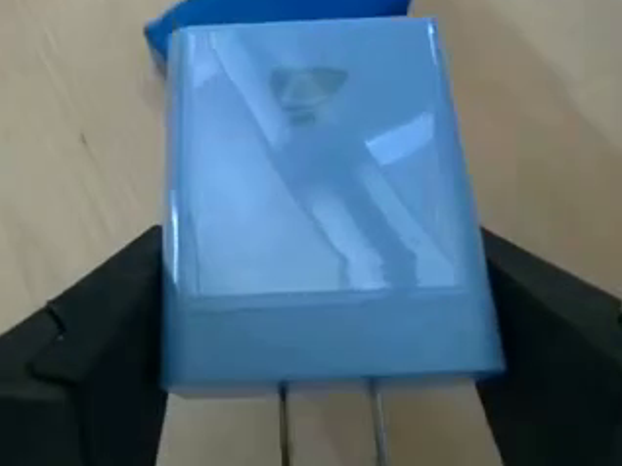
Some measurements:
> Do you know how wide the pale blue charger block is? (in inches)
1.7 inches.
> Camera-to-pale blue charger block range? (in inches)
3.4 inches.
